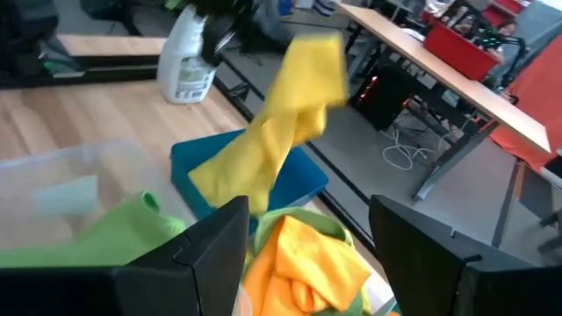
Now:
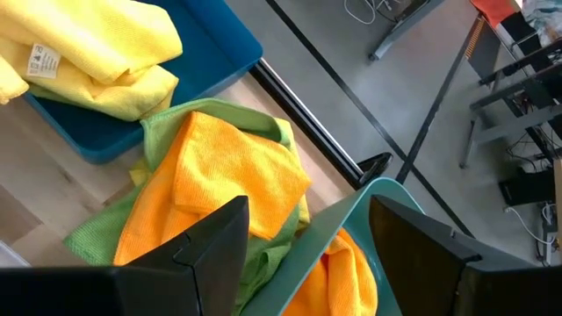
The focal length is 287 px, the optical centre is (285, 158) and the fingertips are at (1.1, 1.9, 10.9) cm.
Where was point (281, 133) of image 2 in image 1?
[345, 235]
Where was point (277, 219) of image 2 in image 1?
[346, 296]
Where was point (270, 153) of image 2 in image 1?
[338, 247]
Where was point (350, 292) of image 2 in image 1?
out of view
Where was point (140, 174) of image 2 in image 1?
[249, 256]
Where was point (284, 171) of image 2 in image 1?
[349, 261]
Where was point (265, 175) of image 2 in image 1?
[336, 262]
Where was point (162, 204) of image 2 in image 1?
[266, 274]
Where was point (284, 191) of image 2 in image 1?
[350, 276]
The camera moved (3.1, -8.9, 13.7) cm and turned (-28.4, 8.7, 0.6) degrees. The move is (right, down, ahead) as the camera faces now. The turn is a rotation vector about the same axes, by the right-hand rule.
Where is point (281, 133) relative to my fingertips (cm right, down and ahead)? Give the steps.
Match in image 1: (345, 235)
Lens distortion: small
Corrected for the turn = (345, 235) rotated by (28.4, -8.7, -0.6) degrees = (300, 89)
Disparity in y = 89 − 133 = -44 px
Pixels from centre = 89 − 158 = -69 px
Depth = (focal length × move down − pixels from centre × move ahead) ÷ disparity = (287 × (-8.9) − (-69) × 13.7) ÷ (-44) = (-2554.3 − (-945.3)) ÷ (-44) = -1609 ÷ (-44) = 36.6 cm
Right of the camera = (x − centre x) × depth ÷ focal length = (281 − 285) × 36.6 ÷ 287 = -0.5 cm
Down from the camera = (y − centre y) × depth ÷ focal length = (133 − 158) × 36.6 ÷ 287 = -3.2 cm
From the fingertips = (right, down, depth) − fingertips = (-0.5, -3.2, 36.6) − (1.1, 1.9, 10.9) = (-1.6, -5.1, 25.7) cm
Would closing now pinch that exact spot? no
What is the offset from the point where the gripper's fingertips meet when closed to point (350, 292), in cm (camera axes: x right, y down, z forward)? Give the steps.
Match in image 1: out of view, so can't triangulate
Depth by eye ≈ 31.1 cm
Right of the camera = (x − centre x) × depth ÷ focal length = (350 − 285) × 31.1 ÷ 287 = 7.0 cm
Down from the camera = (y − centre y) × depth ÷ focal length = (292 − 158) × 31.1 ÷ 287 = 14.5 cm
From the fingertips = (right, down, depth) − fingertips = (7.0, 14.5, 31.1) − (1.1, 1.9, 10.9) = (5.9, 12.6, 20.2) cm
Would closing now pinch that exact spot? no
